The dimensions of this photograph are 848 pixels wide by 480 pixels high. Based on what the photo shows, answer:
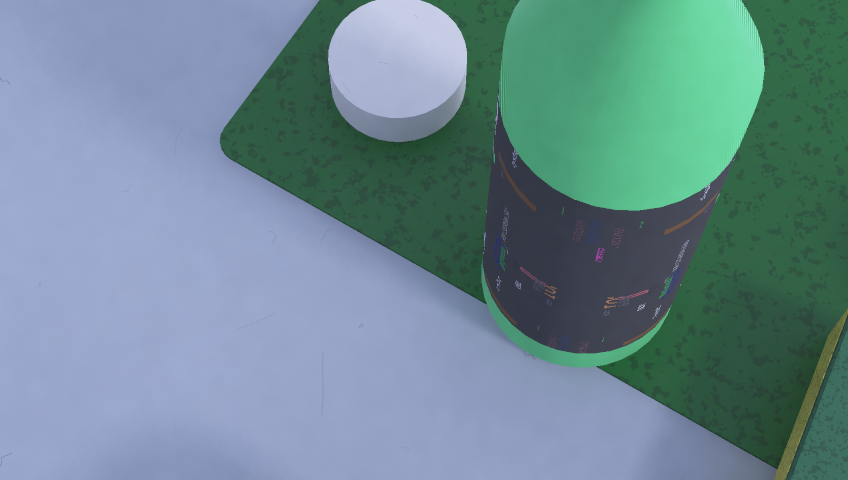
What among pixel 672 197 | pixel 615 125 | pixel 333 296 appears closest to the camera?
pixel 615 125

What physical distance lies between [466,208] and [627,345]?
0.080m

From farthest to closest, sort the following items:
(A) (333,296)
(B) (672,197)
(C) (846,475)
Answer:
(A) (333,296)
(C) (846,475)
(B) (672,197)

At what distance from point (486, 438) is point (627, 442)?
48 millimetres

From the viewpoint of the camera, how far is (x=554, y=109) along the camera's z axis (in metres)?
0.387

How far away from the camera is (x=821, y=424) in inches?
19.07

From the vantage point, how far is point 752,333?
537 mm

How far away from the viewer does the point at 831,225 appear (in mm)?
554

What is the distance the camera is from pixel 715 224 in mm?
554

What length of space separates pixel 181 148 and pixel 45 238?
6.0cm

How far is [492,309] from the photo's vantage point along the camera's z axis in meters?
0.535

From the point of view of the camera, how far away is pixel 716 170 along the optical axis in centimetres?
40.7

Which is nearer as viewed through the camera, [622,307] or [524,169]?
[524,169]

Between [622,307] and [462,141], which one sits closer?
[622,307]

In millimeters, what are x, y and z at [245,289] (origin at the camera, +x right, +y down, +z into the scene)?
(-64, 18, 545)

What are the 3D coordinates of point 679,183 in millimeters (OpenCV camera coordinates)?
(67, -15, 399)

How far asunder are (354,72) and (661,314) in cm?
14.3

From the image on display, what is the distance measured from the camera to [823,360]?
51.7 centimetres

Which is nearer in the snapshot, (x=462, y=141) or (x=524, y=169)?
(x=524, y=169)

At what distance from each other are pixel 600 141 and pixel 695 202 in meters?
0.048

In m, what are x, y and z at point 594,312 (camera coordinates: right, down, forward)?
(0.054, 0.023, 0.482)

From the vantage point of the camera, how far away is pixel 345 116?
568 mm
